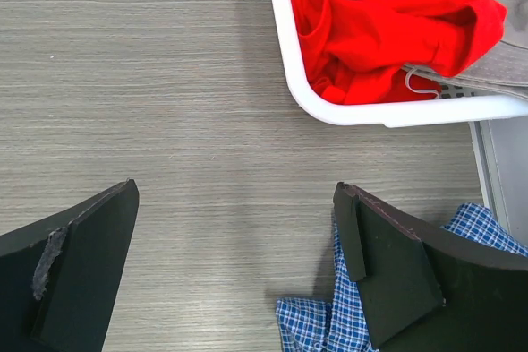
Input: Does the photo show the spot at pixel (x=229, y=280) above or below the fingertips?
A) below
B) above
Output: A) below
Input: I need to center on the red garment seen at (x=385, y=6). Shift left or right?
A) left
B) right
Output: B) right
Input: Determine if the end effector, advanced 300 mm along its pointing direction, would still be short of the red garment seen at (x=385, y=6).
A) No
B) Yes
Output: A) No
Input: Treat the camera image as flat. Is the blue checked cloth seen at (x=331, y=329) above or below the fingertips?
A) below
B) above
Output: A) below
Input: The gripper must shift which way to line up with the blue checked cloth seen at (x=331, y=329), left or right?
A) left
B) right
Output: B) right
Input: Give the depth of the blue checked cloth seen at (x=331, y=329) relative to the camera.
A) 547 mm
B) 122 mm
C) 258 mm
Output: C) 258 mm
